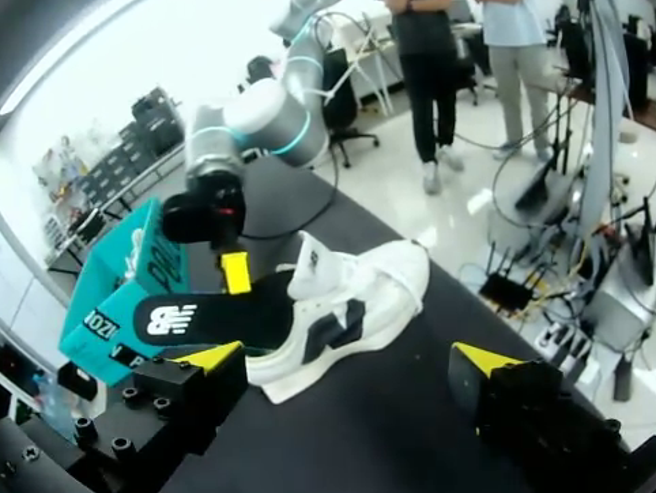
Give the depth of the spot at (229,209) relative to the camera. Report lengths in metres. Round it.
Seen from the camera, the spot at (229,209) lies at a depth of 0.3 metres.
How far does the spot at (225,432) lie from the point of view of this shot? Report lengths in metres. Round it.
The spot at (225,432) appears at a camera distance of 0.3 metres.
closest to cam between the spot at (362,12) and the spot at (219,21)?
Between the spot at (362,12) and the spot at (219,21), the one that comes first in depth is the spot at (219,21).
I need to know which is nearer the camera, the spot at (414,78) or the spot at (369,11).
Comparing the spot at (414,78) with the spot at (369,11), the nearer to the camera is the spot at (414,78).
